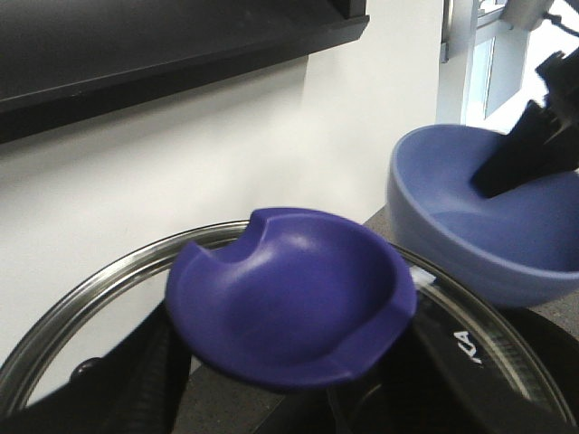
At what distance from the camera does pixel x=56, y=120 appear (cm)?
~24.7 centimetres
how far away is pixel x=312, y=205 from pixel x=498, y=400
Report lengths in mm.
~513 millimetres
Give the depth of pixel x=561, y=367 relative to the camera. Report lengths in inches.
~12.7 inches
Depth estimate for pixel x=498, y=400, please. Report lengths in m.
~0.075 metres
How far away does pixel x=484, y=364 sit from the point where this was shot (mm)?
~82 millimetres
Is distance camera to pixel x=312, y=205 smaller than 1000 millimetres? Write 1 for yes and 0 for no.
1
